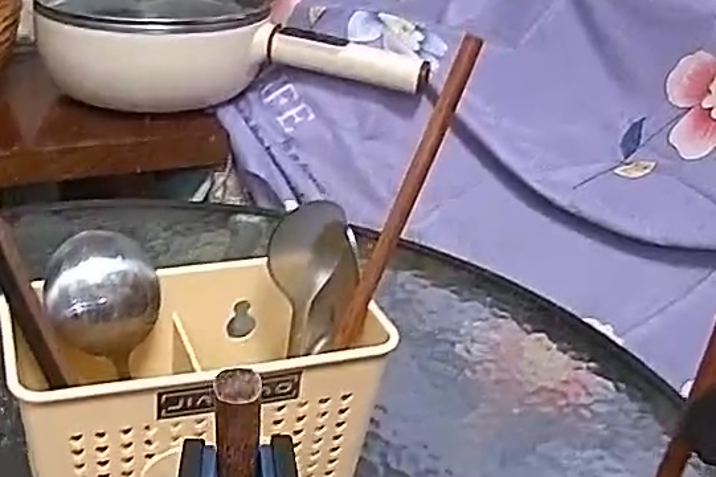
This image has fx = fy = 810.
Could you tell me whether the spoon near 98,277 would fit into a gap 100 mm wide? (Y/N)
Y.
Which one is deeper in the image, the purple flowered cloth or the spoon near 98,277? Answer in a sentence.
Given the spoon near 98,277 and the purple flowered cloth, the farther one from the lens is the purple flowered cloth.
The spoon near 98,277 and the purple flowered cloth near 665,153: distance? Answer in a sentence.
The purple flowered cloth near 665,153 lies at a distance from the spoon near 98,277 of about 743 mm.
